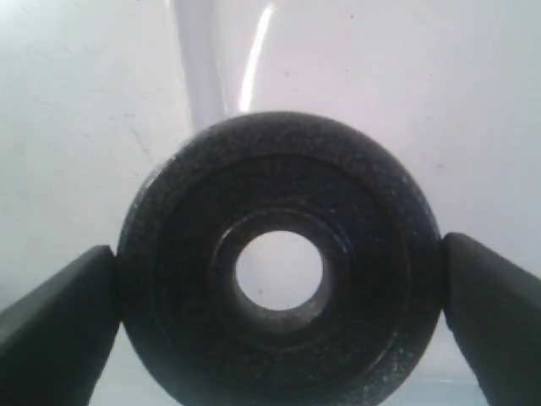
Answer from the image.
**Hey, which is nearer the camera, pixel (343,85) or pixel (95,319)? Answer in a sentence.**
The closer one is pixel (95,319).

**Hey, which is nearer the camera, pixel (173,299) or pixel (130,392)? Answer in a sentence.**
The closer one is pixel (173,299).

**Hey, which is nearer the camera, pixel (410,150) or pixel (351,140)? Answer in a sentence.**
The closer one is pixel (351,140).

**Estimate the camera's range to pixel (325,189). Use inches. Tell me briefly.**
Around 4.0 in.

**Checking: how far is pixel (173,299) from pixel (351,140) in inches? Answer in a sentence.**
I get 2.2 in.

